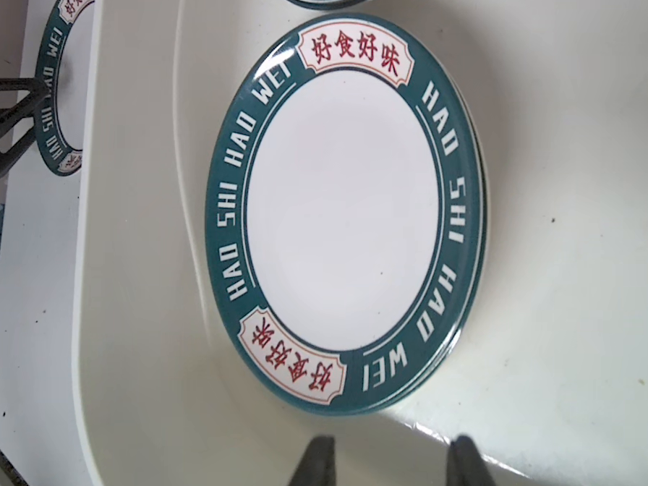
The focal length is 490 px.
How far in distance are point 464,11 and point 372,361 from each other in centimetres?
15.7

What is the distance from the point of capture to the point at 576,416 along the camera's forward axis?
7.29 inches

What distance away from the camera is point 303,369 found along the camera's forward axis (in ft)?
0.85

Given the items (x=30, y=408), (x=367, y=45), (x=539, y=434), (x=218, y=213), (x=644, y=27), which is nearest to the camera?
(x=644, y=27)

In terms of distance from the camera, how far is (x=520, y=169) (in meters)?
0.20

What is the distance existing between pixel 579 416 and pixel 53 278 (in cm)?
51.4

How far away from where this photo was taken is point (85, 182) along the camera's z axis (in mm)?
279

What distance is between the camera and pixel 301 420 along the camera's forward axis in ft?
0.96

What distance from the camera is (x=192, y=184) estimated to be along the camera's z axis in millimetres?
314

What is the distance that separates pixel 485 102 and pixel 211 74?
18.0cm

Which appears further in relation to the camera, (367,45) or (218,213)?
(218,213)

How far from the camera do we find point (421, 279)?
211mm

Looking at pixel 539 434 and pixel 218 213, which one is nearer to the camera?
pixel 539 434

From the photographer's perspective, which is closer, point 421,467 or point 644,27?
point 644,27

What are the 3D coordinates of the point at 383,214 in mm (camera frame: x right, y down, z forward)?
(30, -14, 234)

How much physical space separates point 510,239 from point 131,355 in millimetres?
215

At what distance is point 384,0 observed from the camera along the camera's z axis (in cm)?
24.3

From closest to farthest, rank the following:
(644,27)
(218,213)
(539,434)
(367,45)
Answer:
(644,27) → (539,434) → (367,45) → (218,213)

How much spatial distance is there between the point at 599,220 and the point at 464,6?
0.11 metres

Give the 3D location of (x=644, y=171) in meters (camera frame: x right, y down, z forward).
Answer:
(0.118, -0.024, 0.163)

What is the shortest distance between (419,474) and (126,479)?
0.467ft

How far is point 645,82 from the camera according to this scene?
161 millimetres

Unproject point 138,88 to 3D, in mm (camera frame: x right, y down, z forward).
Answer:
(-104, -84, 288)
